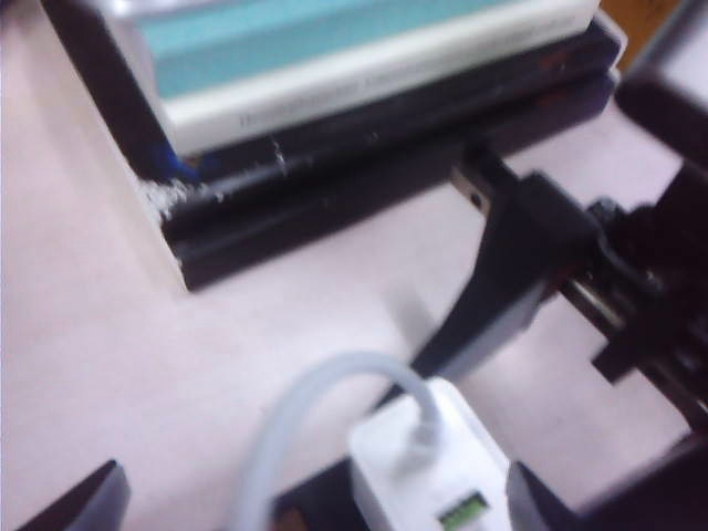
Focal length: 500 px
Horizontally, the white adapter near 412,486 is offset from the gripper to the right.
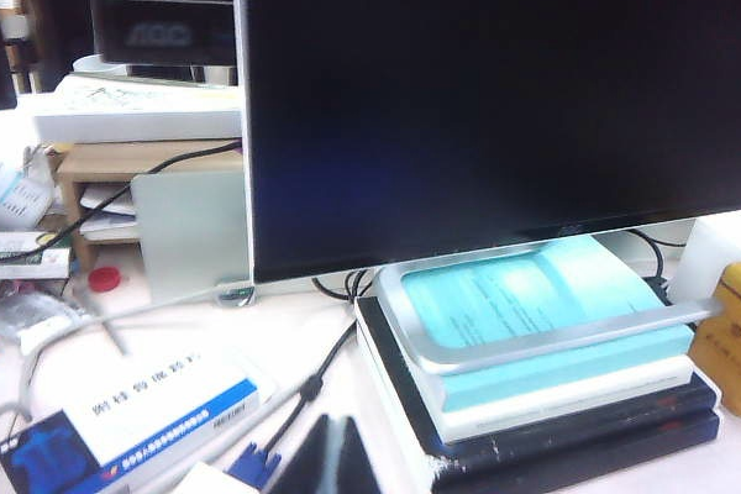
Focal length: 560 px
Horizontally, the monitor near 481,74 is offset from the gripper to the right.
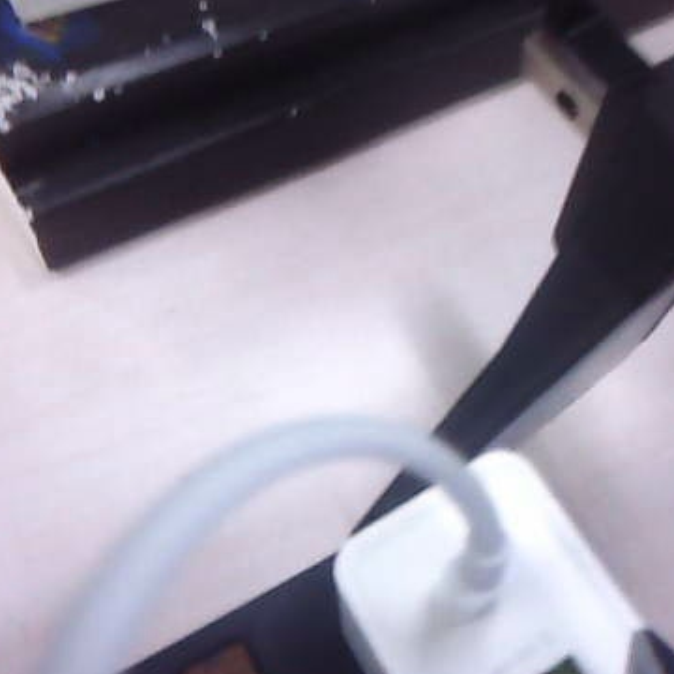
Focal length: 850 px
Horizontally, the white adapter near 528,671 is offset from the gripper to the right.
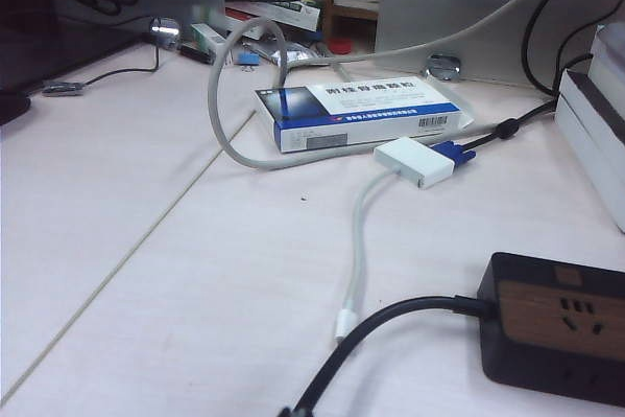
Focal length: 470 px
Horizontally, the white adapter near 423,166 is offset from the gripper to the right.
